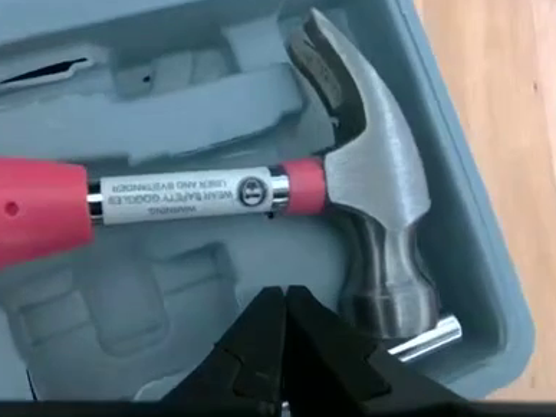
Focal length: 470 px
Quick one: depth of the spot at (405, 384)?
About 6.3 cm
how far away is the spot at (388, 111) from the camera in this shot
About 11.7 cm
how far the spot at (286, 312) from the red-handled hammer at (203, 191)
About 3.3 cm
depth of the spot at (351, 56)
About 11.8 cm
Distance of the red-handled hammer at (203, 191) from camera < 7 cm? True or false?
False
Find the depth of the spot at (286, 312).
About 8.9 cm
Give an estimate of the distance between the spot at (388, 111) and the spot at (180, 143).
About 5.1 cm
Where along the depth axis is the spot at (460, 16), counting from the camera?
About 16.4 cm
